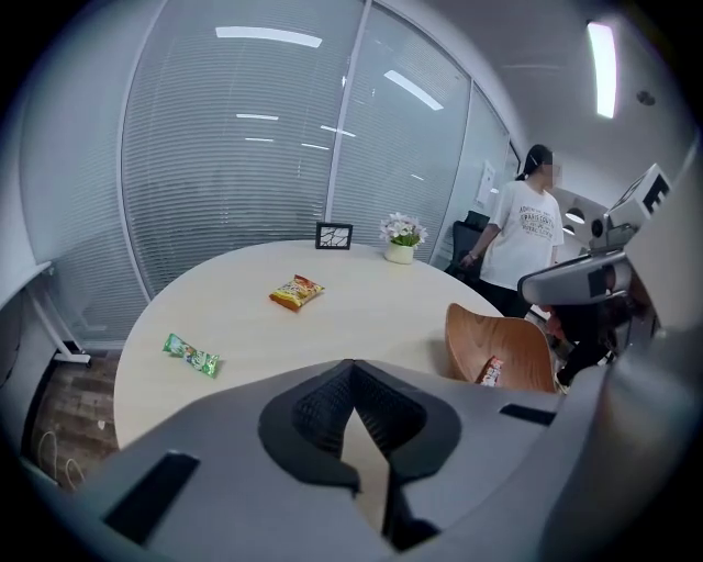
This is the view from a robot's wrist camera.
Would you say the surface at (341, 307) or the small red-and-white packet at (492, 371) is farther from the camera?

the surface at (341, 307)

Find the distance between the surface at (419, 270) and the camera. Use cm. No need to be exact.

64 cm

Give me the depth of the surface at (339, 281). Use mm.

467 mm

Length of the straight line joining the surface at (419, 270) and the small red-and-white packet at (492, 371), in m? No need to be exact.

0.48 m

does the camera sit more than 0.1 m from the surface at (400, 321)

yes

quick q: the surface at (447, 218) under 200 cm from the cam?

yes

